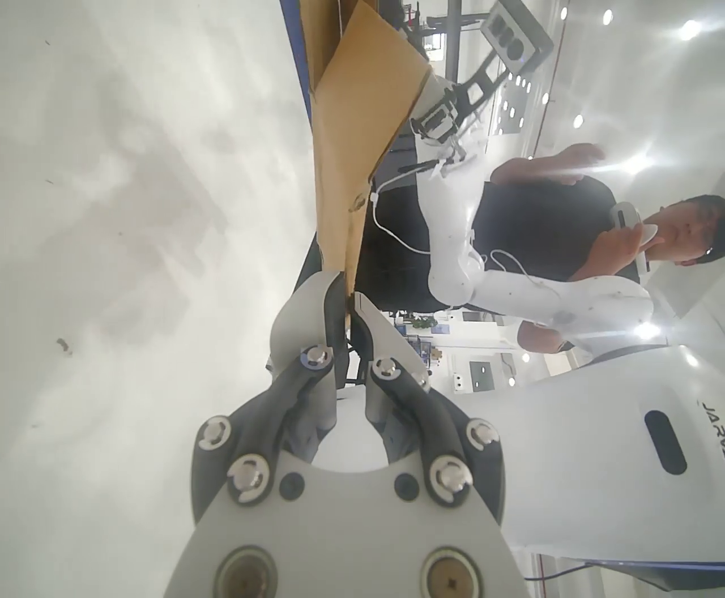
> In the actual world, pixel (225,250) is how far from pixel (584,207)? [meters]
~0.903 m
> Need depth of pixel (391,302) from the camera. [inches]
~33.6 in
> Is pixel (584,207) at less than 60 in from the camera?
Yes
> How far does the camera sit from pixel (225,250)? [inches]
~11.1 in
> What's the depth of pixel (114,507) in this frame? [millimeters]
~163 mm
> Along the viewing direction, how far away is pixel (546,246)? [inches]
~27.8 in
